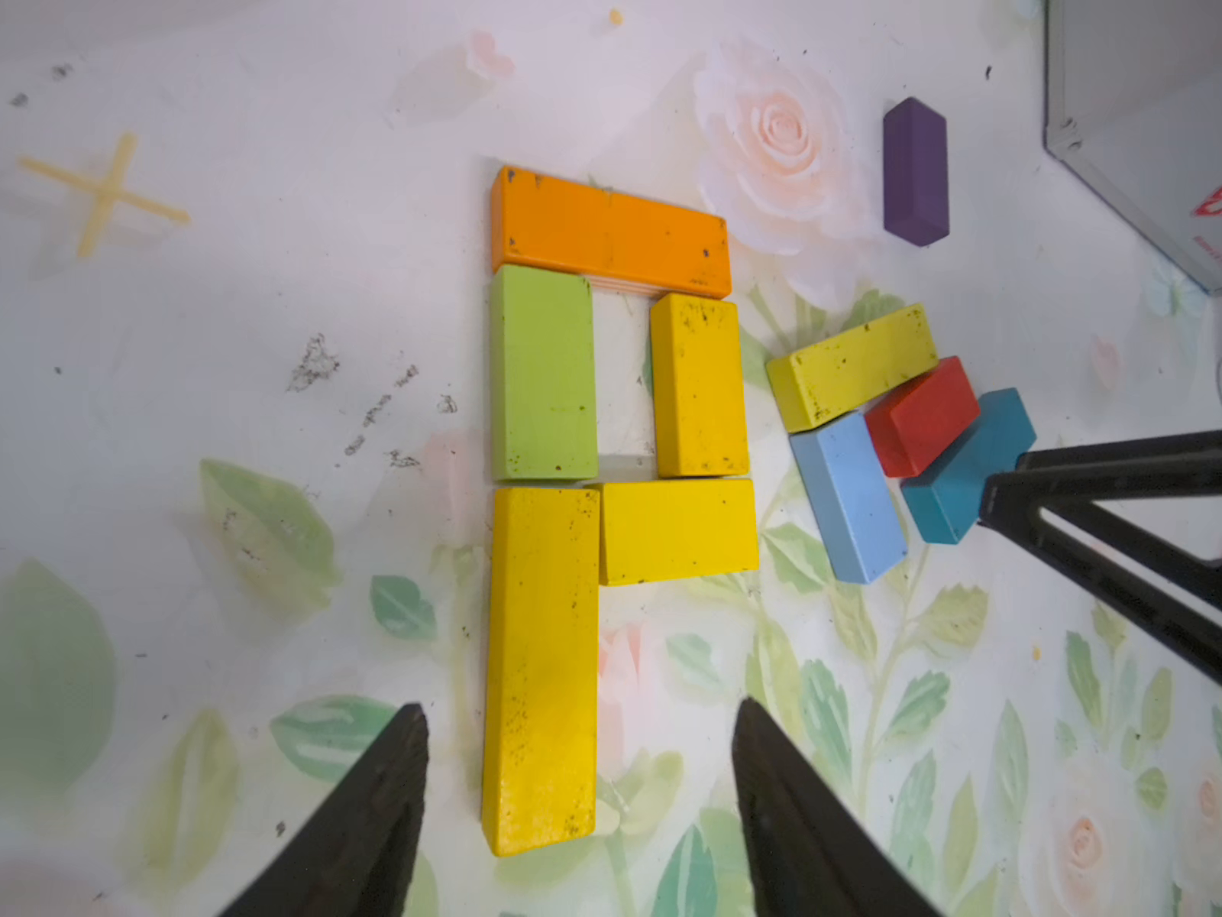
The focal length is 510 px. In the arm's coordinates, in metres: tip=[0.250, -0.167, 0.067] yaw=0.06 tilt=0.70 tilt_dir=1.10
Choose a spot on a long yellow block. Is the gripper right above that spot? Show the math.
Long yellow block: pixel (540, 636)
Going straight down, the gripper lands at: (515, 662)
Offset right in the picture ≈ 0.007 m
Offset up in the picture ≈ 0.006 m
Picture right, in the arm's axes = (cos(yaw), sin(yaw)) = (cos(0.06), sin(0.06)) = (0.998, 0.060)
Picture up, in the arm's axes = (-sin(yaw), cos(yaw)) = (-0.060, 0.998)
Move = offset right × picture right + offset up × picture up = 0.007 × (0.998, 0.060) + 0.006 × (-0.060, 0.998) = (0.007, 0.006) m
New position = tip + move = (0.250, -0.167) + (0.007, 0.006) = (0.257, -0.161) m
Distance to move = √(0.007² + 0.006²) = 0.009 m
Lined up (within 0.02 m)? 0.009 < 0.02, so yes
